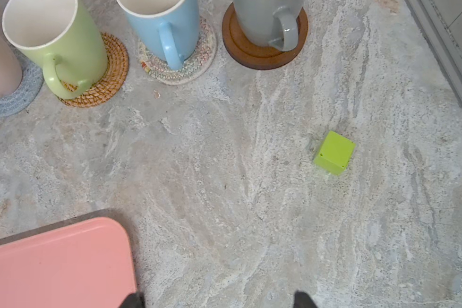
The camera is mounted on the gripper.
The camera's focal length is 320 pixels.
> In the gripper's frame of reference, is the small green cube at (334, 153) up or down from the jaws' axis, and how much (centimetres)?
8.4 centimetres down
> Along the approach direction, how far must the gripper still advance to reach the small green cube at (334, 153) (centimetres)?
22.2 centimetres
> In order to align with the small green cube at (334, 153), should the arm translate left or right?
right
